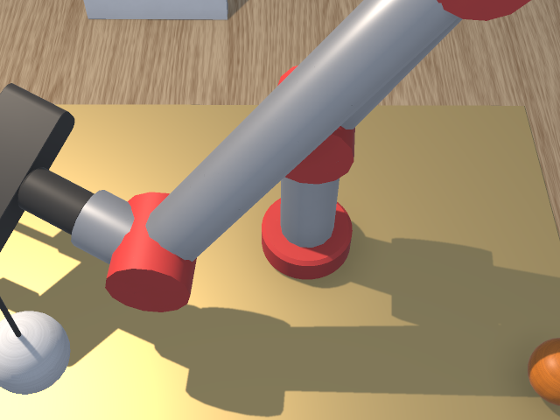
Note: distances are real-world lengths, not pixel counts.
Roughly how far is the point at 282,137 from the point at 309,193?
15.0 centimetres

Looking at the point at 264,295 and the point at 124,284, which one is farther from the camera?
the point at 264,295

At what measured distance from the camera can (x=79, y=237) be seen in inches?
26.68

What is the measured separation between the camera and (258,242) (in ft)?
2.801

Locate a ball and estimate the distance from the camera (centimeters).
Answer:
(32, 353), 50.7 centimeters

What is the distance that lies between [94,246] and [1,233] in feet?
0.309

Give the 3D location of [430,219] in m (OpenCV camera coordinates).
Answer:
(0.171, 0.010, 0.875)

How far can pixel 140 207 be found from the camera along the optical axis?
681 mm

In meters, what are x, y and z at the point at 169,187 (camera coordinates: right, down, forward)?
(-0.129, -0.026, 0.898)

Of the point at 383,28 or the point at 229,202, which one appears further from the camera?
the point at 229,202

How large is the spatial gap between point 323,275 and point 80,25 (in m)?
1.448

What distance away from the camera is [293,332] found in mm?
789

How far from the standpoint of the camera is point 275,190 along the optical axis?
35.33 inches

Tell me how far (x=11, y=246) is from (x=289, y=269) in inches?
12.13

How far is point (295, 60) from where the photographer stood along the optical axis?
1.959 meters

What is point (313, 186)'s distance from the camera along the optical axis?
0.725m

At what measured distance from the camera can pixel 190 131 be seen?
950mm

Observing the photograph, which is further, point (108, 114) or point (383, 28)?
point (108, 114)
